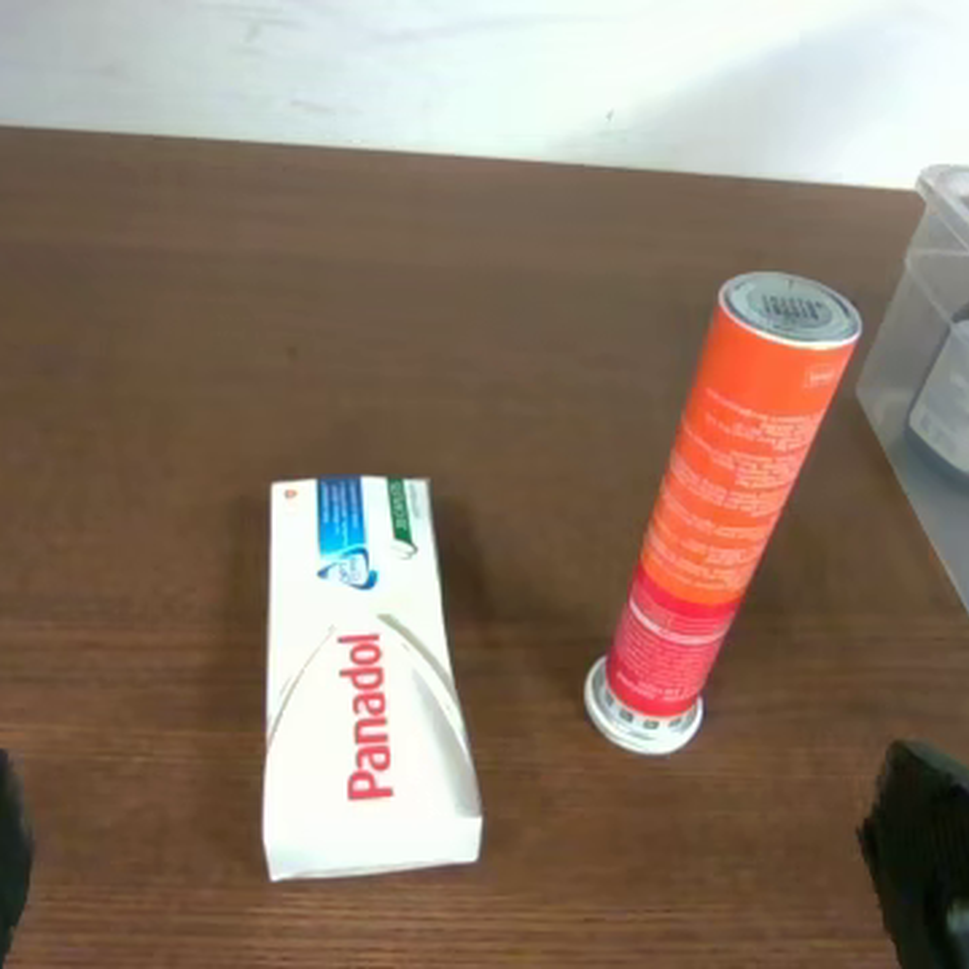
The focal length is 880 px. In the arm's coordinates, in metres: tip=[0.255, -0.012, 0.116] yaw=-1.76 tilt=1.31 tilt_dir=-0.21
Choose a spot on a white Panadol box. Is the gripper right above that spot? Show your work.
White Panadol box: pixel (367, 757)
Going straight down, the gripper lands: below the image
Error right in the image ≈ -0.013 m
Error up in the image ≈ 0.066 m
Image right, in the arm's axes = (cos(yaw), sin(yaw)) = (cos(-1.76), sin(-1.76)) = (-0.188, -0.982)
Image up, in the arm's axes = (-sin(yaw), cos(yaw)) = (0.982, -0.188)
Move = error right · image right + error up · image up = -0.013 · (-0.188, -0.982) + 0.066 · (0.982, -0.188) = (0.067, 0.000) m
New position = tip + move = (0.255, -0.012) + (0.067, 0.000) = (0.322, -0.012) m
Length of the move = √(0.067² + 0.000²) = 0.067 m
Lined up (within 0.02 m)? 0.067 ≥ 0.02, so no
